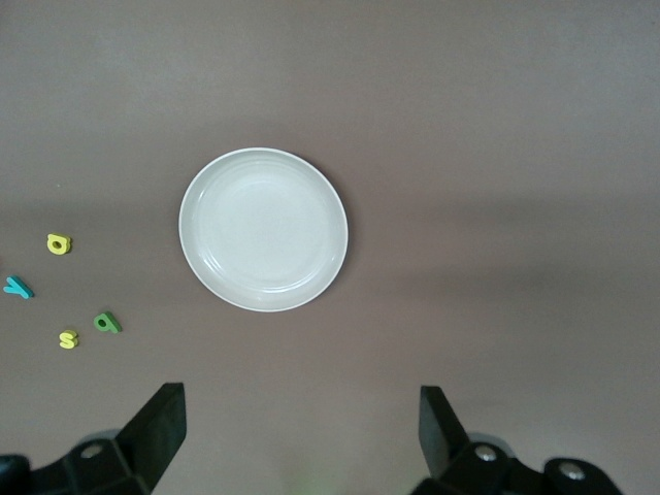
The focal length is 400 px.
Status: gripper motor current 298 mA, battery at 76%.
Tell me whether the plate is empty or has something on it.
The plate is empty.

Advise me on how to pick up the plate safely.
Grip it gently by the rim and keep it level as you lift it.

Would the gripper have to move left or right to meet the beige plate at (x=263, y=229)?
left

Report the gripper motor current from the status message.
The gripper motor current is 298 mA.

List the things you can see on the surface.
A white plate and four small colourful letters.

Give the up/down error between the gripper's forward axis and the beige plate at (x=263, y=229), measured in the wrist camera view. Use mm.
46mm up

